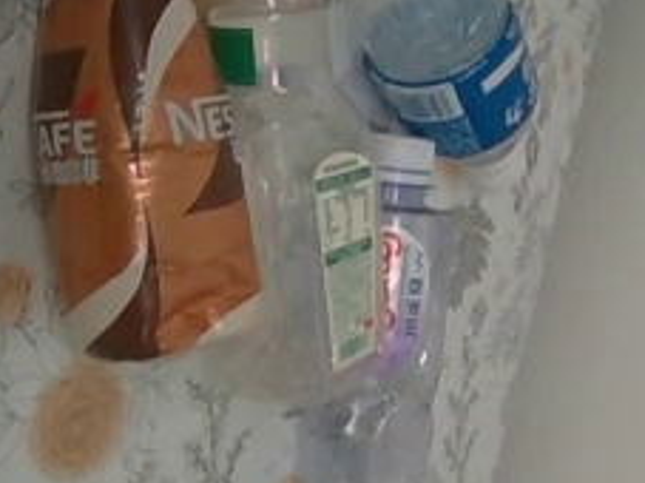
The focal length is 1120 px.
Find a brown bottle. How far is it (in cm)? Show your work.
Location: (149, 231)
Edge pixels: (35, 75), (209, 46)
Span in pixels = √((209 - 35)² + (75 - 46)²) = 176 px
True span ≈ 5.0 cm
Depth = focal length · true span / span in pixels = 1120 · 5.0 / 176 = 31.8 cm
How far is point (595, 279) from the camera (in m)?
0.713
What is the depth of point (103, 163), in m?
0.316
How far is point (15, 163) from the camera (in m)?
0.340
